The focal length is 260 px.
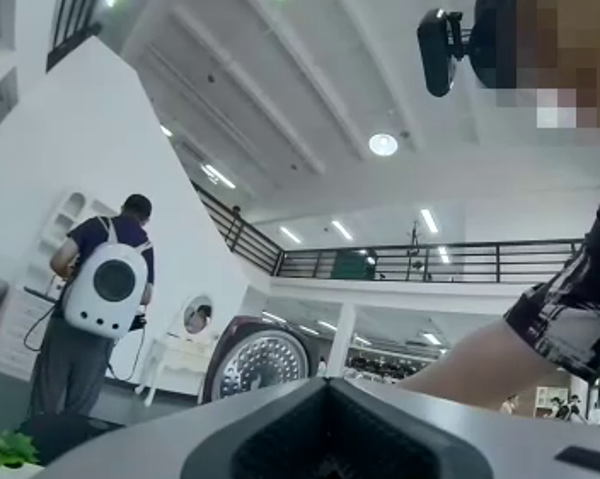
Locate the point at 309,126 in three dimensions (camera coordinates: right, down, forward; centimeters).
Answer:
(21.3, -288.9, 634.2)

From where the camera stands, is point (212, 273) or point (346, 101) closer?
point (212, 273)

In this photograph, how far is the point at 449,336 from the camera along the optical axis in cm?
557.4

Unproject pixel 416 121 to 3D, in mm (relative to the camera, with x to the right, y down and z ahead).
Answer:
(2506, -2608, 5057)

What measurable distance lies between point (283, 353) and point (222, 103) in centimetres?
703.3

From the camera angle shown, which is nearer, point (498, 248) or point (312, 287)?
point (498, 248)

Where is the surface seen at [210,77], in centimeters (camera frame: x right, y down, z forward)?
(-199.2, -354.6, 507.2)

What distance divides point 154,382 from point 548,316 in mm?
3457

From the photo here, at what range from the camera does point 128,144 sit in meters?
2.855

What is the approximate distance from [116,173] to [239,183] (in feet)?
20.318

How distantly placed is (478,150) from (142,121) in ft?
20.481

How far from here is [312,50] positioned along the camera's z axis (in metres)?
4.595

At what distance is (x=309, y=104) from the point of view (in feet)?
18.916

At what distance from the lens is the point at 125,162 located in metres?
2.814

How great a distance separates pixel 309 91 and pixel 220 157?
3.842 meters

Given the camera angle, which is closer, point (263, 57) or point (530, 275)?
point (530, 275)

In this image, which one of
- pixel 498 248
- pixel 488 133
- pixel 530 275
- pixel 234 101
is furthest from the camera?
pixel 234 101

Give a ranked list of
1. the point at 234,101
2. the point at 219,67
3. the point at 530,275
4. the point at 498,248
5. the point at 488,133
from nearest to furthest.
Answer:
the point at 530,275
the point at 498,248
the point at 488,133
the point at 219,67
the point at 234,101

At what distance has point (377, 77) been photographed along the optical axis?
465.8cm

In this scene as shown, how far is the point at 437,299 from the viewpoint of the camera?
380.8 cm

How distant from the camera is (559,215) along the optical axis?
329.3 cm

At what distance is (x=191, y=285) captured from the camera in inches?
137.13

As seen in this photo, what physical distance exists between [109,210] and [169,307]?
4.707ft
